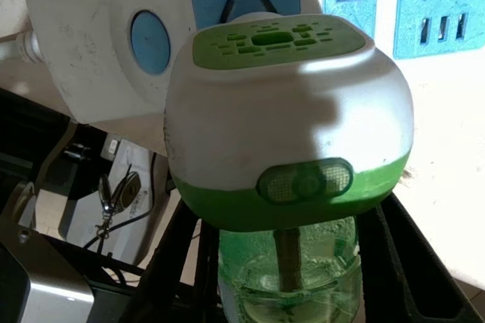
Input: please estimate depth for the blue button located at (148, 32)
Tell me briefly.
Output: 162 millimetres.
Input: What does the blue button located at (148, 32) measure lengthwise? Tell me briefly.
Output: Around 24 millimetres, longest side.
